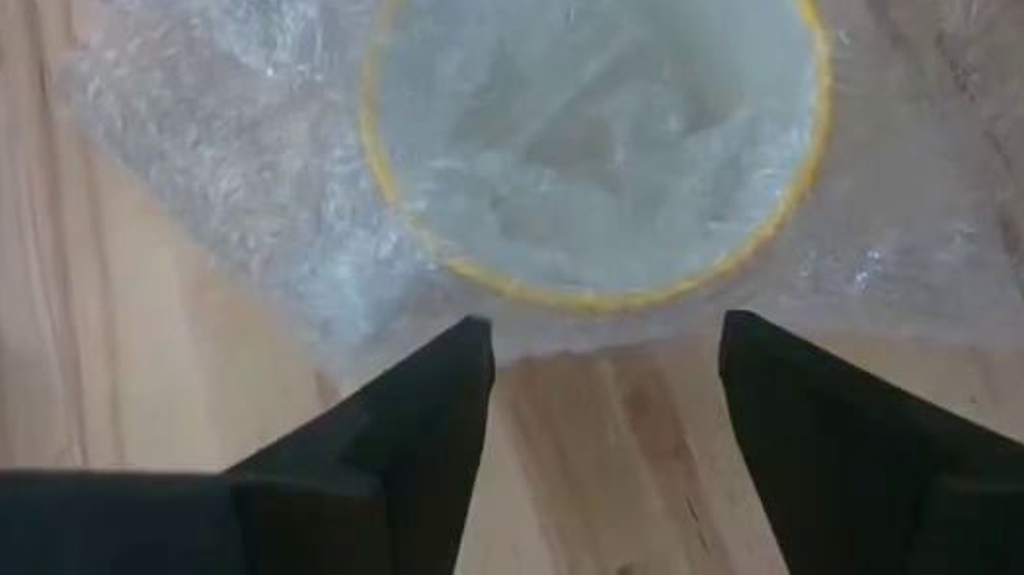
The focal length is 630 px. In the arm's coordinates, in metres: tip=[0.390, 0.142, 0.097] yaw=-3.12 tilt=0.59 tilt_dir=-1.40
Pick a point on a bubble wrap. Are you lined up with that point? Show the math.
Bubble wrap: at (995, 47)
Going straight down, the gripper lands at: (605, 351)
Gap right in the image ≈ 0.138 m
Gap up in the image ≈ 0.105 m
Image right, in the arm's axes = (cos(yaw), sin(yaw)) = (cos(-3.12), sin(-3.12)) = (-1.000, -0.022)
Image up, in the arm's axes = (-sin(yaw), cos(yaw)) = (0.022, -1.000)
Move = gap right * image right + gap up * image up = 0.138 * (-1.000, -0.022) + 0.105 * (0.022, -1.000) = (-0.136, -0.108) m
New position = tip + move = (0.390, 0.142) + (-0.136, -0.108) = (0.254, 0.034) m
Length of the move = sqrt((-0.136)^2 + (-0.108)^2) = 0.174 m
Lined up (within 0.02 m)? 0.174 >= 0.02, so no
